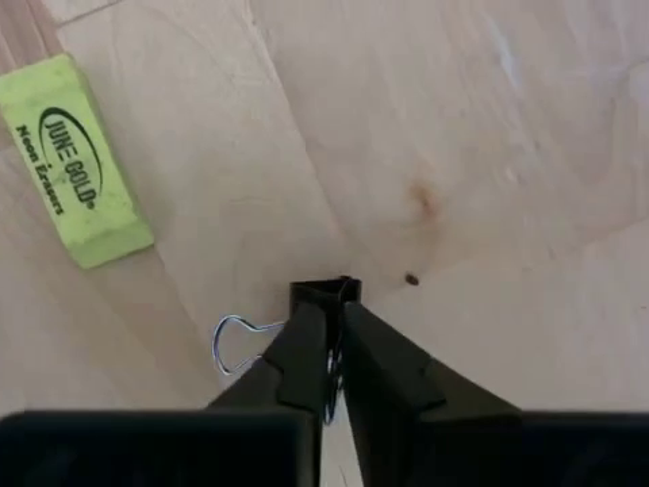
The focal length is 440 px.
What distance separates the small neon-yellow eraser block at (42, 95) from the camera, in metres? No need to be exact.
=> 0.10 metres
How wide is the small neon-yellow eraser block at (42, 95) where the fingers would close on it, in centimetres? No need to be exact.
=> 2 centimetres
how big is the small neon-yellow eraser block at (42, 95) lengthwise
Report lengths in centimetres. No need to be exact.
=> 5 centimetres
